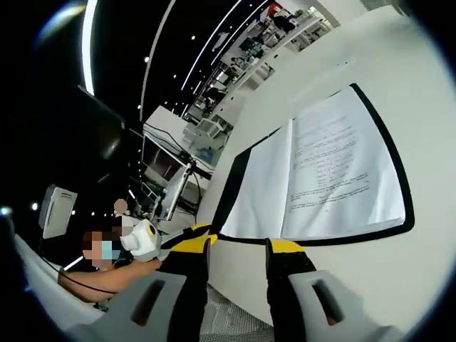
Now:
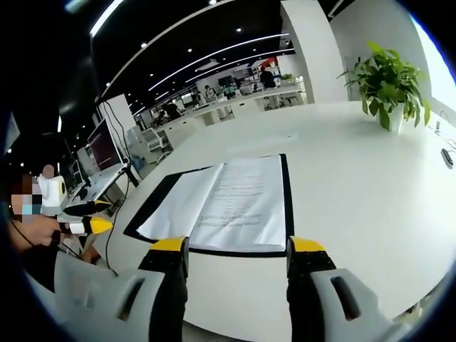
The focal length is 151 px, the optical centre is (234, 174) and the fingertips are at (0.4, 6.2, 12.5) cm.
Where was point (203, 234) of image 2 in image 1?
[299, 220]
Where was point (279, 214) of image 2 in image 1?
[389, 168]
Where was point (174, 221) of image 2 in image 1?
[260, 210]
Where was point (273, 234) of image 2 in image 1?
[391, 204]
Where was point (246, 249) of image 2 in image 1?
[360, 231]
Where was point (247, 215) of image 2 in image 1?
[349, 179]
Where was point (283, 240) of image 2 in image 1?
[402, 209]
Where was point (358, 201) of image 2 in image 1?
out of view
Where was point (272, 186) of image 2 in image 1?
[363, 128]
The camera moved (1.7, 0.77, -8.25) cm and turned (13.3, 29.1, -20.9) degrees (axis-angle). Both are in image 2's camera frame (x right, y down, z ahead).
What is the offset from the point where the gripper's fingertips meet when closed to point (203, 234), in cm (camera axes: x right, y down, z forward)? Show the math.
In image 1: (299, 220)
Lens distortion: small
Without the rotation = (299, 220) rotated by (-13.3, -29.1, 20.9) degrees = (194, 266)
Disparity in y = 266 - 234 = 32 px
Pixels from centre = 266 - 174 = 92 px
Depth = (focal length × move down - pixels from centre × move ahead) / disparity = (151 × 0.77 - 92 × (-8.25)) / 32 = (116.27 - (-759)) / 32 = 875.27 / 32 = 27.4 cm
Right of the camera ≈ -6.0 cm
Down from the camera ≈ 11.7 cm
From the fingertips = (right, down, depth) - fingertips = (-6.0, 11.7, 27.4) - (0.4, 6.2, 12.5) = (-6.4, 5.5, 14.9) cm
Would the fingertips close on that exact spot? no
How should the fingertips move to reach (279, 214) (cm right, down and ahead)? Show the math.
In image 1: (389, 168)
Lens distortion: too large to triangulate
Depth ≈ 25.5 cm
Right of the camera ≈ 8.2 cm
Down from the camera ≈ 7.2 cm
From the fingertips = (right, down, depth) - fingertips = (8.2, 7.2, 25.5) - (0.4, 6.2, 12.5) = (7.8, 1.0, 13.0) cm
Would the fingertips close on that exact spot? no
